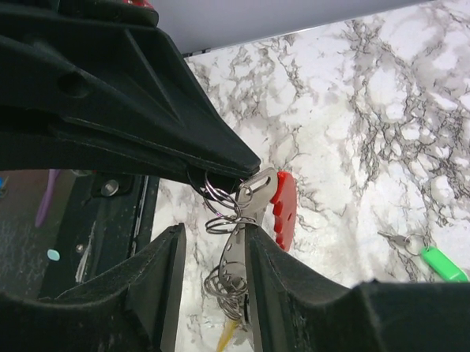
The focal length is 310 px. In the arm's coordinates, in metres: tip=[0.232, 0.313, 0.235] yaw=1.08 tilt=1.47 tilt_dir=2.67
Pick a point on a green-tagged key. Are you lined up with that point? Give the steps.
Green-tagged key: at (443, 263)
Where the gripper would land if lowered straight down: (266, 324)
Gap right in the image ≈ 0.184 m
Gap up in the image ≈ 0.045 m
Image right, in the arm's axes = (cos(yaw), sin(yaw)) = (cos(1.08), sin(1.08)) = (0.471, 0.882)
Image up, in the arm's axes = (-sin(yaw), cos(yaw)) = (-0.882, 0.471)
Move = gap right * image right + gap up * image up = 0.184 * (0.471, 0.882) + 0.045 * (-0.882, 0.471) = (0.047, 0.183) m
New position = tip + move = (0.232, 0.313) + (0.047, 0.183) = (0.279, 0.496) m
Distance to move = sqrt(0.047^2 + 0.183^2) = 0.189 m
Lined up (within 0.02 m)? 0.189 >= 0.02, so no
